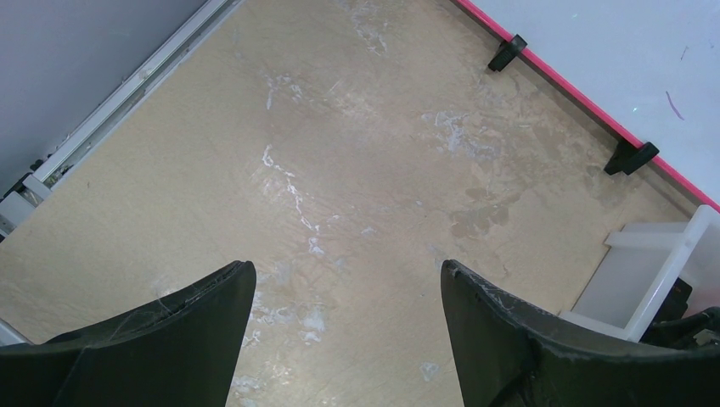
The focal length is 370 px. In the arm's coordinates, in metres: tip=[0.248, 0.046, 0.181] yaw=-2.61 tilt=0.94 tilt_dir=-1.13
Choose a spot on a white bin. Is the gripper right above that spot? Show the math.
White bin: at (660, 252)
Going straight down, the gripper lands at: (331, 256)
Offset right in the image: about 0.256 m
Offset up in the image: about 0.005 m
Image right, in the arm's axes = (cos(yaw), sin(yaw)) = (cos(-2.61), sin(-2.61)) = (-0.862, -0.507)
Image up, in the arm's axes = (-sin(yaw), cos(yaw)) = (0.507, -0.862)
Move = offset right * image right + offset up * image up = 0.256 * (-0.862, -0.507) + 0.005 * (0.507, -0.862) = (-0.218, -0.134) m
Goal = tip + move = (0.248, 0.046) + (-0.218, -0.134) = (0.030, -0.088) m
Length of the move = sqrt((-0.218)^2 + (-0.134)^2) = 0.256 m
Lined up (within 0.02 m)? 0.256 >= 0.02, so no
